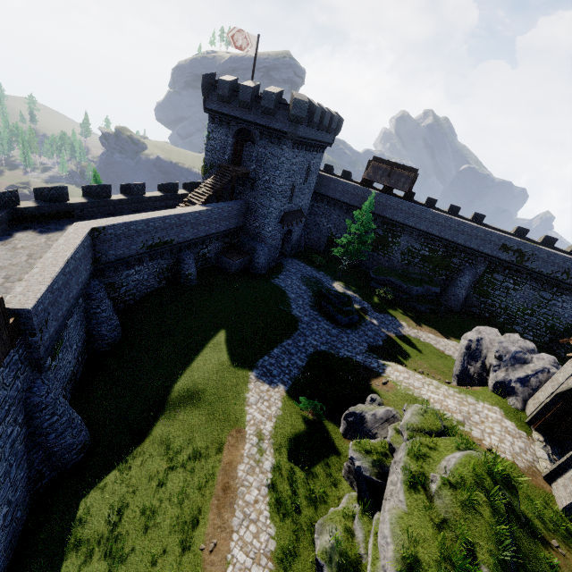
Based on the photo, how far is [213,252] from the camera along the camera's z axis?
2983 cm

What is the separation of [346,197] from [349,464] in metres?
33.0

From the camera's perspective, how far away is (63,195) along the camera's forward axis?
18.9m

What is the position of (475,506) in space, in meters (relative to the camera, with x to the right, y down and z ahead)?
(6.26, 7.30, 9.48)

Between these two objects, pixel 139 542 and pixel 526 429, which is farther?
pixel 526 429

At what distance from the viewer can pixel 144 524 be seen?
40.6 feet

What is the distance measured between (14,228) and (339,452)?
22694mm

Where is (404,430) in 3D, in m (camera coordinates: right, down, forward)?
(5.64, 6.88, 13.63)

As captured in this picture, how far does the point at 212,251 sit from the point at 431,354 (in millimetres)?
23491

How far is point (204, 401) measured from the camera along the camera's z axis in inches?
686

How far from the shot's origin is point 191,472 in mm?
14172

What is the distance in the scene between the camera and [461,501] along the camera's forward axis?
9672 millimetres

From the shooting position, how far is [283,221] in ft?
104

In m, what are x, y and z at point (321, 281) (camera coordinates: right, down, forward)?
(4.20, -0.58, 34.03)

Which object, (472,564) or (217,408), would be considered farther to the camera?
(217,408)

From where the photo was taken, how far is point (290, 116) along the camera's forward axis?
24.9 meters

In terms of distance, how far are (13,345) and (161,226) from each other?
13.1 meters

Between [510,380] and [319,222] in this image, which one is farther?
[319,222]

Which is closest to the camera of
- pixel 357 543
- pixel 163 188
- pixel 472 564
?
pixel 472 564

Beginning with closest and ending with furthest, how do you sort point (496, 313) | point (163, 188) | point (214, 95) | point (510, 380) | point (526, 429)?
point (526, 429)
point (510, 380)
point (163, 188)
point (214, 95)
point (496, 313)

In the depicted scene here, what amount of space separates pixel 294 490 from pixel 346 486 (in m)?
2.60

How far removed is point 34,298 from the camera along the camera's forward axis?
435 inches

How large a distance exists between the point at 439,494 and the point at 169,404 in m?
14.4
